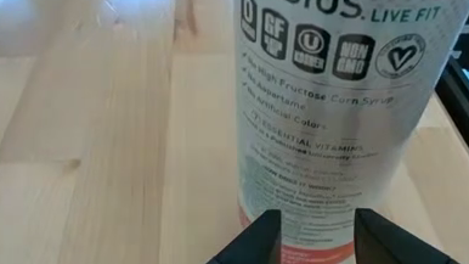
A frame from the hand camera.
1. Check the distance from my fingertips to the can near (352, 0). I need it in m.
about 0.059 m
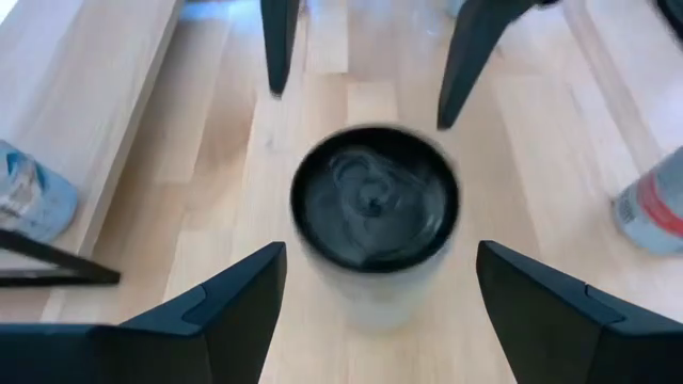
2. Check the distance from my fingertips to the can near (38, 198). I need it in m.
about 0.228 m
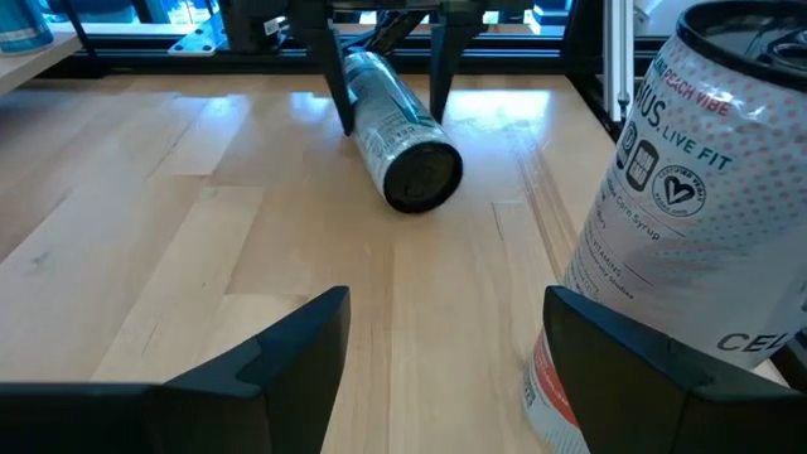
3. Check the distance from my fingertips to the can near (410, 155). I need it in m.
about 0.149 m
